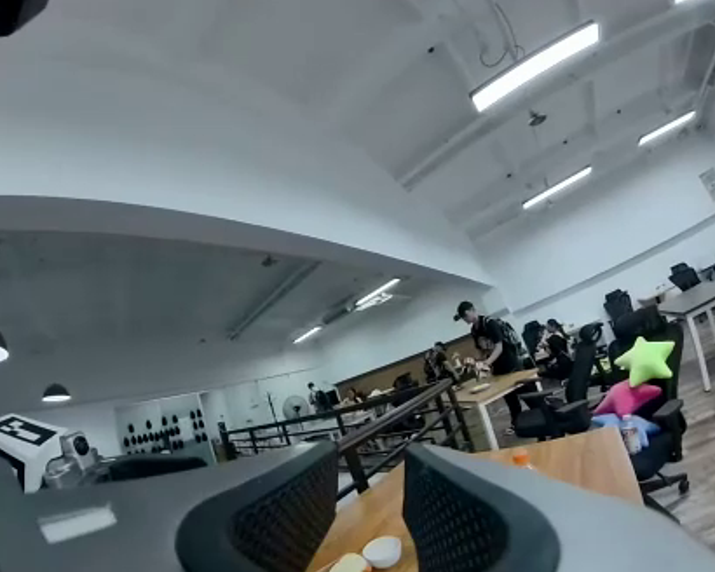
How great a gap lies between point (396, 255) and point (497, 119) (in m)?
2.21

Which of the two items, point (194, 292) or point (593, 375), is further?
point (194, 292)

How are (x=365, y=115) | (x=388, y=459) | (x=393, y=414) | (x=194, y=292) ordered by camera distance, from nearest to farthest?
(x=388, y=459)
(x=393, y=414)
(x=365, y=115)
(x=194, y=292)

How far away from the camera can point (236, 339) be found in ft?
21.40

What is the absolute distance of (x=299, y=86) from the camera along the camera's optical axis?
82.55 inches

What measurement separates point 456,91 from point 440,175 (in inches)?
50.29

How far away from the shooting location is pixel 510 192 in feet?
13.13

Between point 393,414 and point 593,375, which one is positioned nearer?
point 393,414

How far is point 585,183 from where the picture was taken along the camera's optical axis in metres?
4.05

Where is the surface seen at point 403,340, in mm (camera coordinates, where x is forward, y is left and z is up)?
(6215, -1123, -1325)

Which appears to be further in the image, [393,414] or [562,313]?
[562,313]

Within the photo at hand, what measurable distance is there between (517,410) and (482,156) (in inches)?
137.13

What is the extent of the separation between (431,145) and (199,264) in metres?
3.67

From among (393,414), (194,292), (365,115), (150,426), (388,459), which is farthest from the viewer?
(150,426)

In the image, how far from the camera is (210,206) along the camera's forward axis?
3.975 ft

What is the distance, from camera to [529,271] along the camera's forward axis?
487.3 cm

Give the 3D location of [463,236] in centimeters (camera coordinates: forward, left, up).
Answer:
(491.1, -204.1, 100.0)

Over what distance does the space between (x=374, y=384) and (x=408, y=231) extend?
444.9 centimetres

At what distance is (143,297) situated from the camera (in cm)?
381.6

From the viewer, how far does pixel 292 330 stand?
6.62 m

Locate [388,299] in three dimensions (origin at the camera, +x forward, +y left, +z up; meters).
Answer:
(6.476, -0.755, -0.316)

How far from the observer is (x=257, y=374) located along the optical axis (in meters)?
6.10

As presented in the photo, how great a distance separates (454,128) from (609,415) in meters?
3.32
